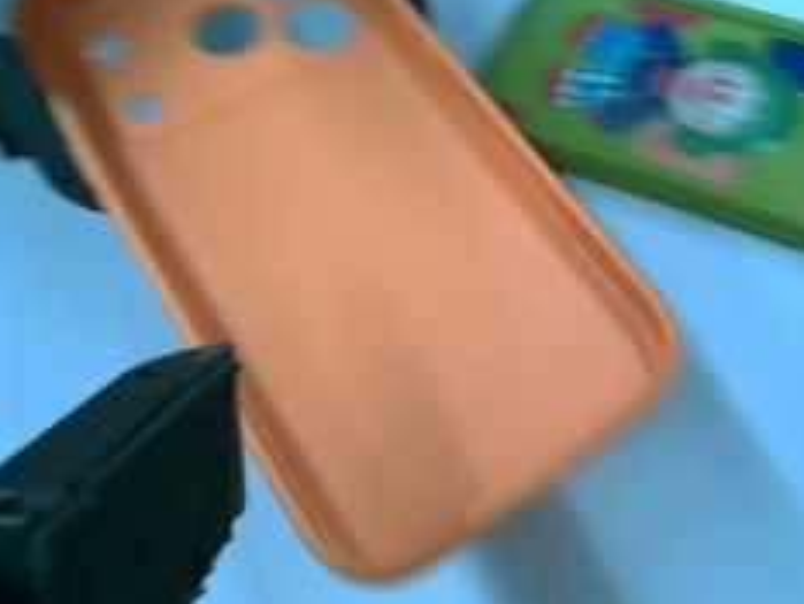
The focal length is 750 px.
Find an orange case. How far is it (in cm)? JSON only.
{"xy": [364, 267], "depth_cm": 15.6}
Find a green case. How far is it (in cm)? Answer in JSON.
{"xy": [760, 101], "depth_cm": 22.6}
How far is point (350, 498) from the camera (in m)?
0.139
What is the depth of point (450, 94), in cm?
16.6
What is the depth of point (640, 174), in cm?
21.8
